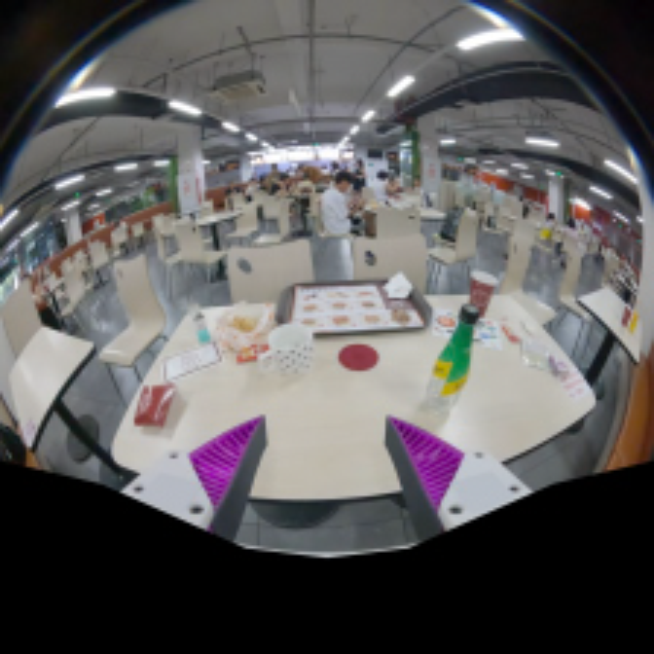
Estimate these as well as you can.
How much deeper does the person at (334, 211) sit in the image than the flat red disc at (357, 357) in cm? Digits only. 182.2
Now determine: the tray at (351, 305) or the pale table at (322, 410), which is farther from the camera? tray
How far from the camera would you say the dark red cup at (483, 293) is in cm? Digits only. 64.2
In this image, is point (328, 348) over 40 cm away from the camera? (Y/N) Y
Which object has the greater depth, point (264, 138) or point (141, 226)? point (264, 138)
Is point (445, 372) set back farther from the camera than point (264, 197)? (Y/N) N
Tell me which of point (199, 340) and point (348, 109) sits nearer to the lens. point (199, 340)
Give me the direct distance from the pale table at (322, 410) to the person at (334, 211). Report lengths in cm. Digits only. 233.6
